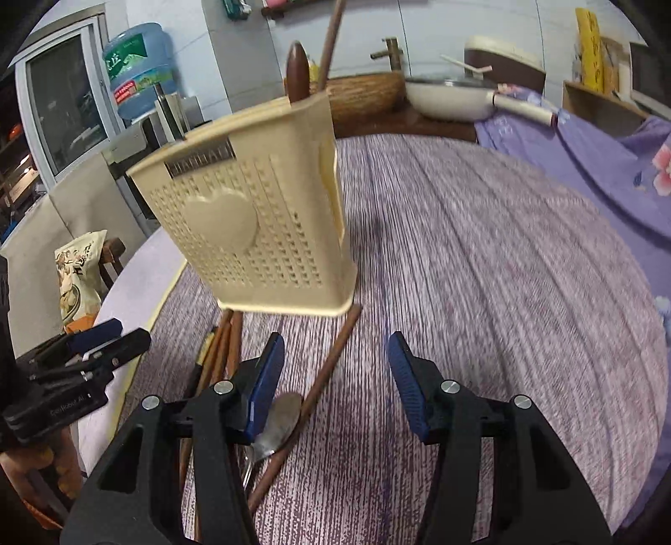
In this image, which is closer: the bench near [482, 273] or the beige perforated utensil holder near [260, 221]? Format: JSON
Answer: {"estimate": "beige perforated utensil holder"}
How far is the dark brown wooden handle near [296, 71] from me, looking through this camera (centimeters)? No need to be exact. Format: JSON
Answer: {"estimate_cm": 12}
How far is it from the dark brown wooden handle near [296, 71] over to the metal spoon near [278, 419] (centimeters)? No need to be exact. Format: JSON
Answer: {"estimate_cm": 22}
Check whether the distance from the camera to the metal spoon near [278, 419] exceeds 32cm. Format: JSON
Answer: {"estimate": false}
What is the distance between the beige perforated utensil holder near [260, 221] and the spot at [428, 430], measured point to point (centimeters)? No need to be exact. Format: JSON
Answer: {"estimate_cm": 13}
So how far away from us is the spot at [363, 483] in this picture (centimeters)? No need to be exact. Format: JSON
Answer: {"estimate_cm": 11}
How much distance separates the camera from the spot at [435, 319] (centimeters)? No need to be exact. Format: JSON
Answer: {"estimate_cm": 18}
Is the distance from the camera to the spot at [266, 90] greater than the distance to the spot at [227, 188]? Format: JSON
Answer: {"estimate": true}
